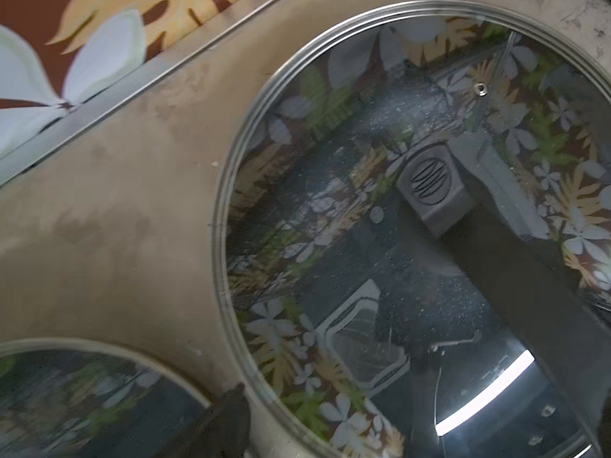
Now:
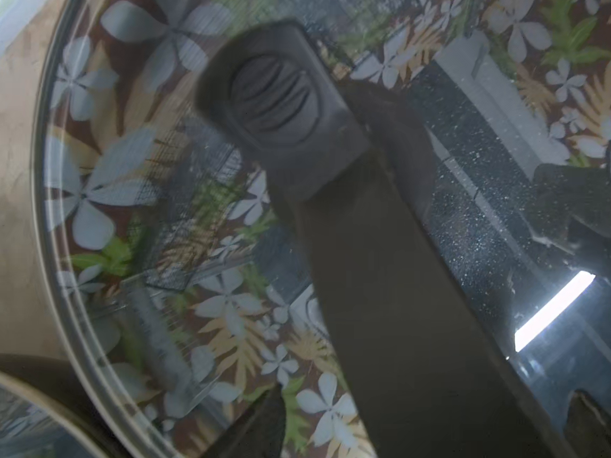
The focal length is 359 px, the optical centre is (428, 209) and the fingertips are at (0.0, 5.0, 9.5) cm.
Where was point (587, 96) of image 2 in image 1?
[561, 188]
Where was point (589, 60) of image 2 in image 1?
[563, 162]
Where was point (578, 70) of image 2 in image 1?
[555, 169]
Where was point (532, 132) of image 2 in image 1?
[525, 209]
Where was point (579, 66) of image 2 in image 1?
[556, 166]
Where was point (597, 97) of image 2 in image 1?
[568, 189]
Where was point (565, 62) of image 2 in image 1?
[547, 161]
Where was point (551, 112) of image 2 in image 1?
[538, 195]
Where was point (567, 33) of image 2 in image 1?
[548, 141]
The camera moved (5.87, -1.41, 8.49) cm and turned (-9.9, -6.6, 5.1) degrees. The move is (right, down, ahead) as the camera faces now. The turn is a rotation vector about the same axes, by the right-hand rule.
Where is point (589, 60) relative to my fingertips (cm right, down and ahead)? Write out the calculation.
Match in image 1: (563, 162)
Lens distortion: small, but non-square pixels can throw off triangulation
Estimated depth ≈ 21.3 cm
Right of the camera ≈ 9.6 cm
Down from the camera ≈ -8.3 cm
From the fingertips = (right, down, depth) - fingertips = (9.6, -8.3, 21.3) - (0.0, 5.0, 9.5) = (9.6, -13.3, 11.8) cm
Between the fingers? no
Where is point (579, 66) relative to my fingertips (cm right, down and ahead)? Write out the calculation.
Match in image 1: (556, 166)
Lens distortion: small, but non-square pixels can throw off triangulation
Estimated depth ≈ 21.6 cm
Right of the camera ≈ 9.2 cm
Down from the camera ≈ -8.1 cm
From the fingertips = (right, down, depth) - fingertips = (9.2, -8.1, 21.6) - (0.0, 5.0, 9.5) = (9.2, -13.1, 12.1) cm
Between the fingers? no
